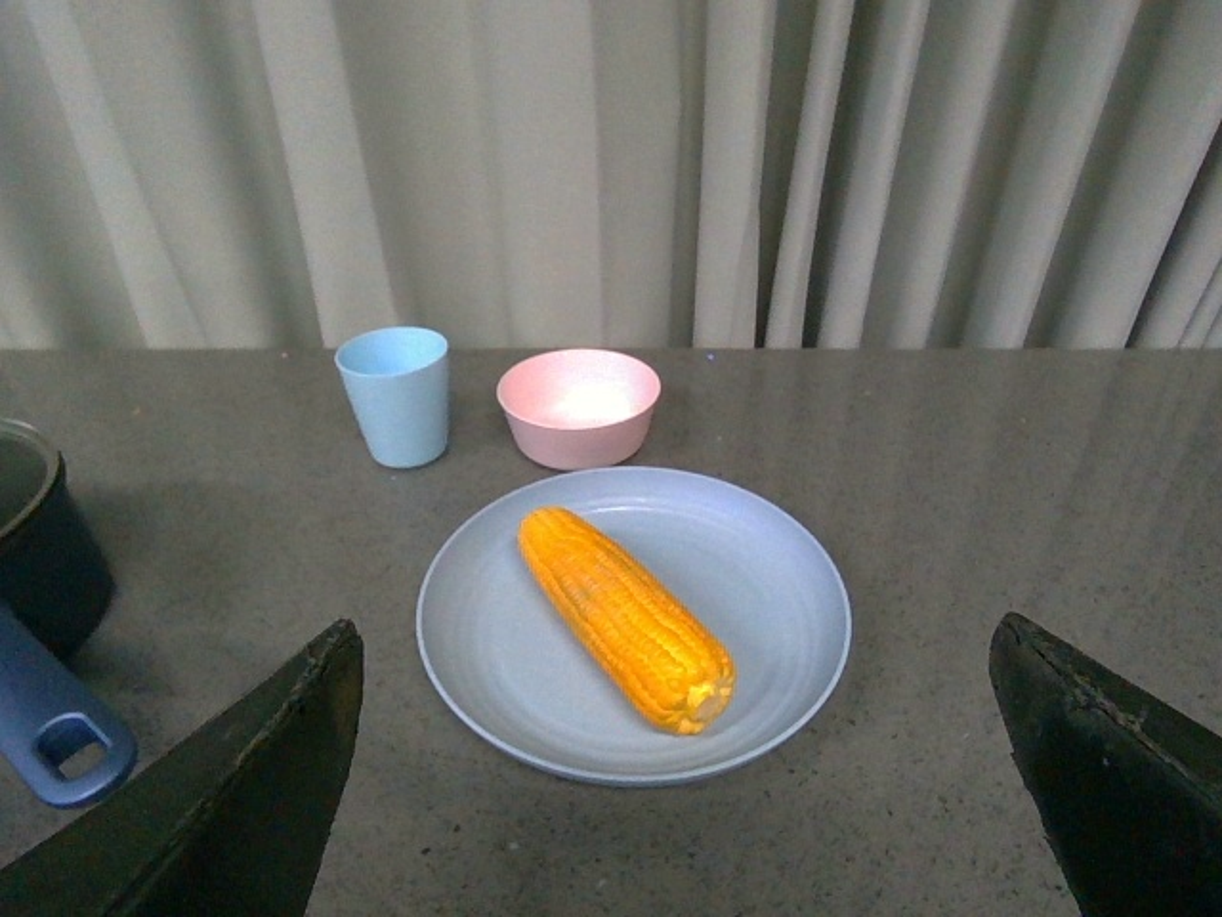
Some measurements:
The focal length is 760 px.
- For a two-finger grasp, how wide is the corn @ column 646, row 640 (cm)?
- Just about 4.7 cm.
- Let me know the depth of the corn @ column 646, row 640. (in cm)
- Close to 35.3 cm.
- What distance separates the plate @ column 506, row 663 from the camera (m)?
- Roughly 0.394 m from the viewpoint.
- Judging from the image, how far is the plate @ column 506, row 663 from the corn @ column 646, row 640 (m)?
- Straight line: 0.084 m.
